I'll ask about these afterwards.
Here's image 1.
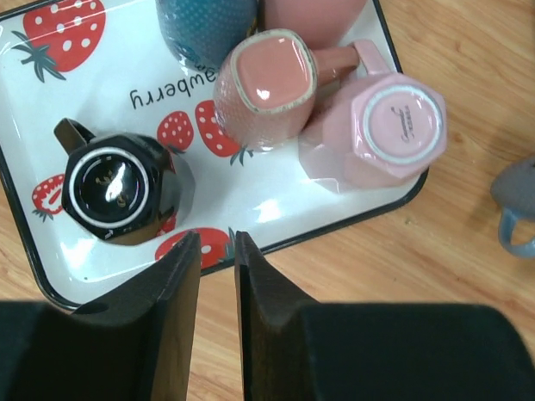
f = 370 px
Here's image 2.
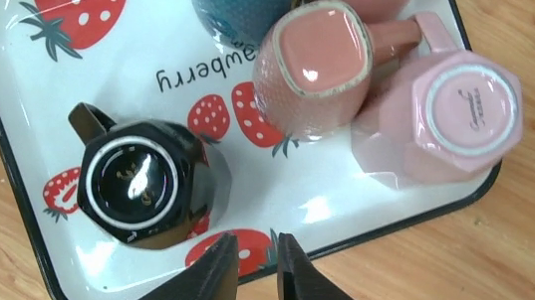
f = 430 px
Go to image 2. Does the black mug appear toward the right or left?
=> left
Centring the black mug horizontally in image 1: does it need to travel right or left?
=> right
